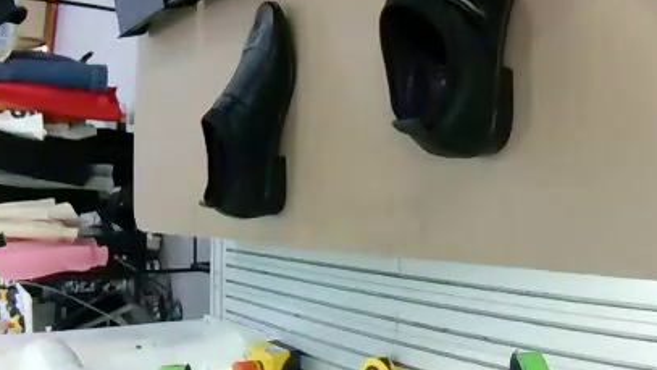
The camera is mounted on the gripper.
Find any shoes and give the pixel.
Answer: <247, 112>
